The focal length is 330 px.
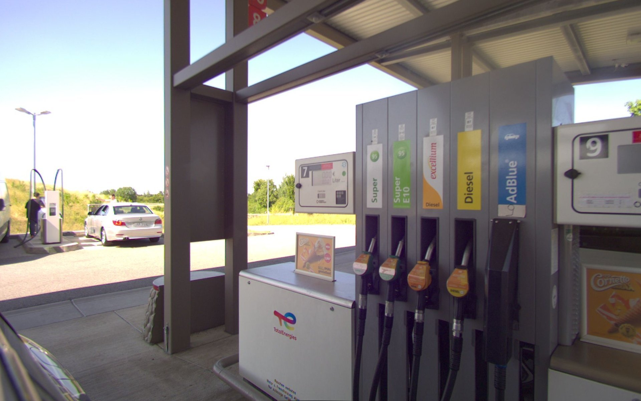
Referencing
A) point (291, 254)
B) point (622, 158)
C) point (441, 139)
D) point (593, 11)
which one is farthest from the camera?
point (291, 254)

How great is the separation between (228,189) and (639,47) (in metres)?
3.45

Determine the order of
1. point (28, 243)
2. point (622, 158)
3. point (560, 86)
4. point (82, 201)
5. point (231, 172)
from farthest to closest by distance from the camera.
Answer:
point (82, 201), point (28, 243), point (231, 172), point (560, 86), point (622, 158)

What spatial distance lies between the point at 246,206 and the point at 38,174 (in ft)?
38.8

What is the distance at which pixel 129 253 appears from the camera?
10248 mm

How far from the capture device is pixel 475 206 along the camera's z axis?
1298 millimetres

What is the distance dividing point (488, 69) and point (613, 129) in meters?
0.45

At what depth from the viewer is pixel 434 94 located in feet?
4.63

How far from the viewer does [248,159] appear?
3.93m

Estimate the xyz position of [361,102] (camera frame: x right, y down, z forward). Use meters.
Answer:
(0.23, -0.47, 1.68)

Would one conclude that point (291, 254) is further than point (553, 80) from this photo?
Yes

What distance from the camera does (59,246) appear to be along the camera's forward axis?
10.4 metres

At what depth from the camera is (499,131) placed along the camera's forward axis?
4.07ft

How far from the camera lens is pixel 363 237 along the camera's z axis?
589 inches

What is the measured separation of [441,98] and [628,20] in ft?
1.97

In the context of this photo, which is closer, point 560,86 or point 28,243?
point 560,86

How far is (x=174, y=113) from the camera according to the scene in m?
3.29

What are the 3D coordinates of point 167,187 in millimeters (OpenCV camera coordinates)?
(-1458, -108, 3283)

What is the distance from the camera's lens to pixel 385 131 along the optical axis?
1640mm

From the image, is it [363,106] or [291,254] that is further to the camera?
[291,254]

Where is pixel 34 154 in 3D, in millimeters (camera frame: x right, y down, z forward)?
(-12135, -1868, 14362)

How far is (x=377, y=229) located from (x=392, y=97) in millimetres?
18399

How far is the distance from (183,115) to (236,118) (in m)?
0.62
